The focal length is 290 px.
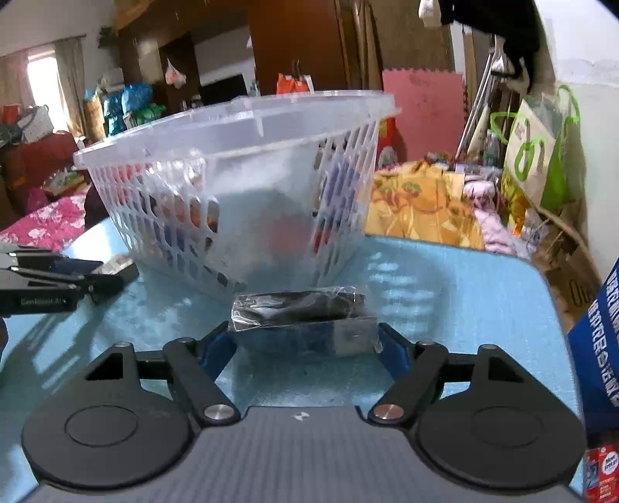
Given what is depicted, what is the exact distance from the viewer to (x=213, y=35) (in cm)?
229.5

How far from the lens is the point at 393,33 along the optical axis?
187.4 centimetres

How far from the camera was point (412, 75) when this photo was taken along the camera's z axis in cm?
199.1

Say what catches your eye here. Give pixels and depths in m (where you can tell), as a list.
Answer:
- small red box (602, 472)
- yellow blanket (418, 209): 0.733 m
- blue printed bag (600, 341)
- basket (240, 116): 0.099 m

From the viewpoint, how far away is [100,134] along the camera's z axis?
2.589 metres

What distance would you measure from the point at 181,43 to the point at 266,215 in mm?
3508

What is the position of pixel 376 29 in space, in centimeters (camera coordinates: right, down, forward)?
(61.6, -203.5, 190.2)

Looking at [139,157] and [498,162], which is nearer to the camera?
[139,157]

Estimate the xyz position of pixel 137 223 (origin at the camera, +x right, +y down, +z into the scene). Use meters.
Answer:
(-0.142, -0.030, 0.212)

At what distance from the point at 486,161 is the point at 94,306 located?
1.533 m

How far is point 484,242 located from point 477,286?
0.546m

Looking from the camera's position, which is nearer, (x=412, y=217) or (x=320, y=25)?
(x=412, y=217)

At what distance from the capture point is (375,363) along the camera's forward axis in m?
0.151

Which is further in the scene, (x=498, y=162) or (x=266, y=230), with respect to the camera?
(x=498, y=162)

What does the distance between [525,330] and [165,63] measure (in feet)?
11.551

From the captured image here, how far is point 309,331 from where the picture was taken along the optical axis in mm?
118

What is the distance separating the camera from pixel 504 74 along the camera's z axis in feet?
2.544

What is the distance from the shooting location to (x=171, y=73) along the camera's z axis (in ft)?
7.870
